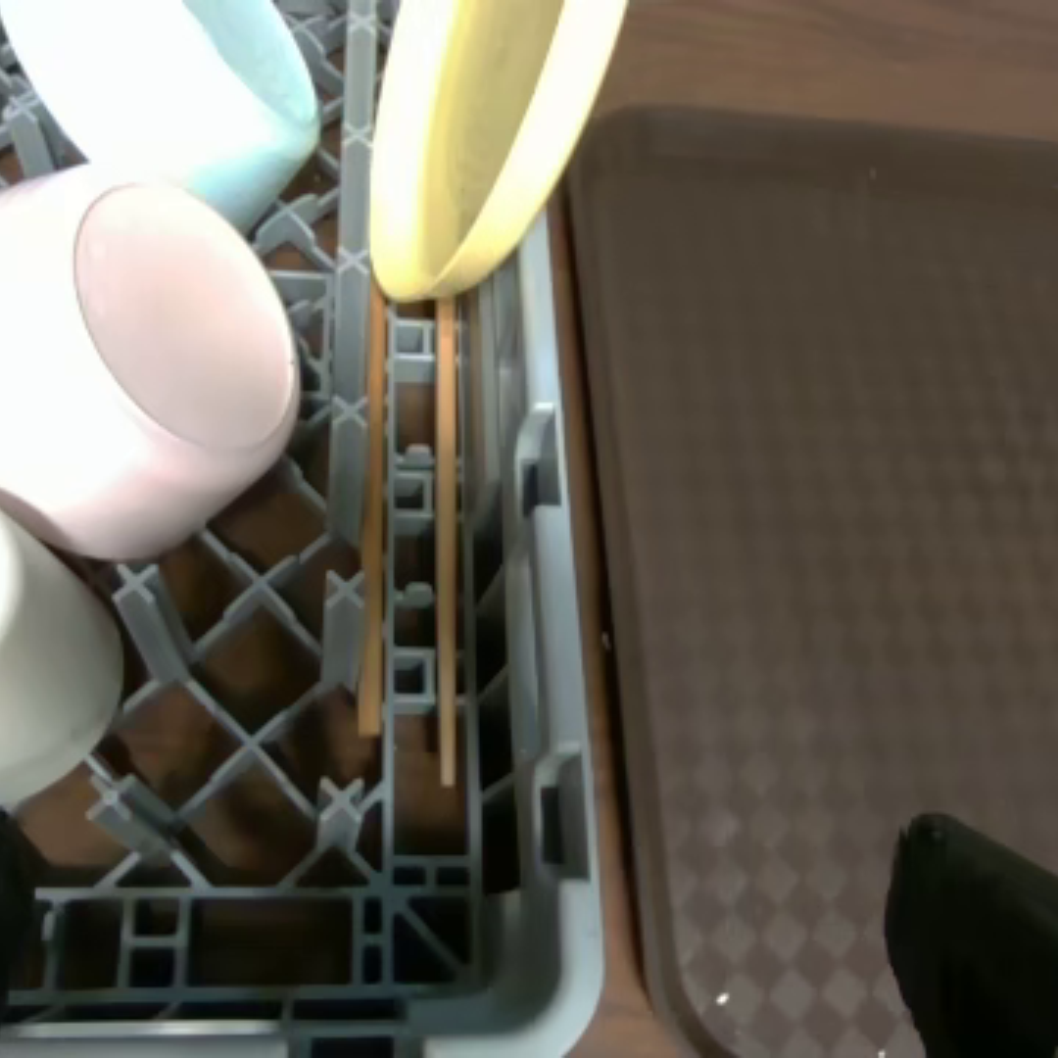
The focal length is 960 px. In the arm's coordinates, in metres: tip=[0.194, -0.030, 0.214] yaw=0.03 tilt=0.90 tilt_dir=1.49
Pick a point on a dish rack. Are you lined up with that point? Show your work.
Dish rack: pixel (307, 906)
Spot straight below the gripper: (348, 941)
Error right in the picture ≈ -0.013 m
Error up in the picture ≈ 0.010 m
Picture right, in the arm's axes = (cos(yaw), sin(yaw)) = (cos(0.03), sin(0.03)) = (1.000, 0.030)
Picture up, in the arm's axes = (-sin(yaw), cos(yaw)) = (-0.030, 1.000)
Move = error right × picture right + error up × picture up = -0.013 × (1.000, 0.030) + 0.010 × (-0.030, 1.000) = (-0.013, 0.010) m
Goal = tip + move = (0.194, -0.030) + (-0.013, 0.010) = (0.181, -0.020) m
Distance to move = √((-0.013)² + 0.010²) = 0.016 m
Lined up (within 0.02 m)? 0.016 < 0.02, so yes
